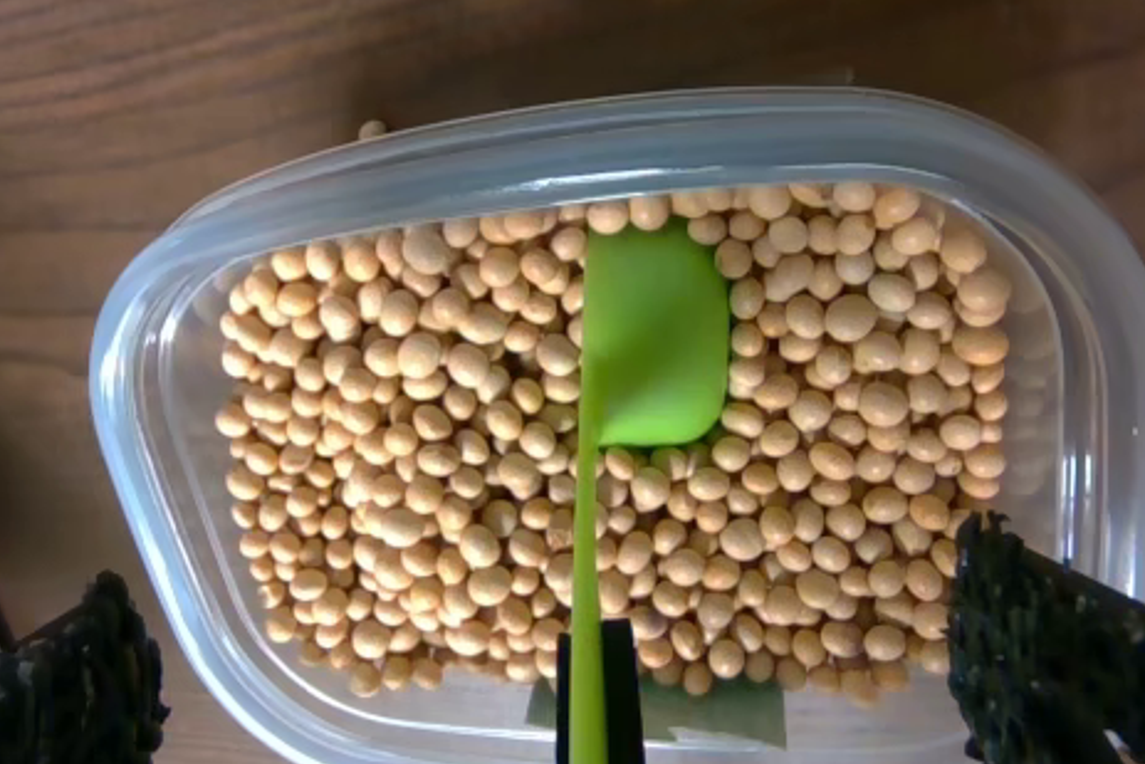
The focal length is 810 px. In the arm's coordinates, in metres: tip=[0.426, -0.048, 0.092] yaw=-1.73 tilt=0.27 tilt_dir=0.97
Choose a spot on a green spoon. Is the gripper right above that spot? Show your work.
Green spoon: at (654, 384)
Where the gripper would land: (593, 453)
Error right in the image: about 0.011 m
Error up in the image: about 0.015 m
Image right, in the arm's axes = (cos(yaw), sin(yaw)) = (cos(-1.73), sin(-1.73)) = (-0.159, -0.987)
Image up, in the arm's axes = (-sin(yaw), cos(yaw)) = (0.987, -0.159)
Move = error right * image right + error up * image up = 0.011 * (-0.159, -0.987) + 0.015 * (0.987, -0.159) = (0.013, -0.013) m
New position = tip + move = (0.426, -0.048) + (0.013, -0.013) = (0.439, -0.061) m
Length of the move = sqrt(0.013^2 + (-0.013)^2) = 0.018 m
Lined up (within 0.02 m)? 0.018 < 0.02, so yes
